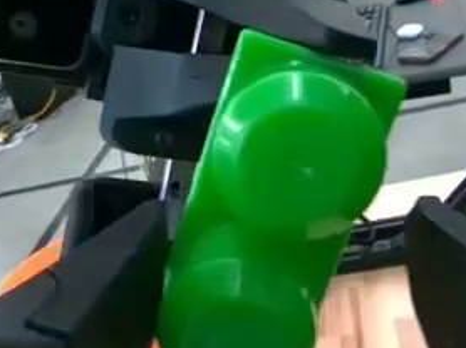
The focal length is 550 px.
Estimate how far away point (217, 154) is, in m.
0.083
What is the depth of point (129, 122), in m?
0.148
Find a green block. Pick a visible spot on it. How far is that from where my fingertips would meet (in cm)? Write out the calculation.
Where the fingertips would meet: pixel (284, 220), depth ≈ 11.0 cm
Green block: pixel (290, 168), depth ≈ 7.9 cm
Forward = object depth - fingertip depth = 7.9 - 11.0 = -3.1 cm
Right of the fingertips ≈ -0.2 cm
Down from the fingertips ≈ -1.3 cm
Straight-line distance = sqrt(forward^2 + right^2 + down^2) = sqrt((-3.1)^2 + (-0.2)^2 + (-1.3)^2) = 3.4 cm
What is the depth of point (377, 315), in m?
0.602
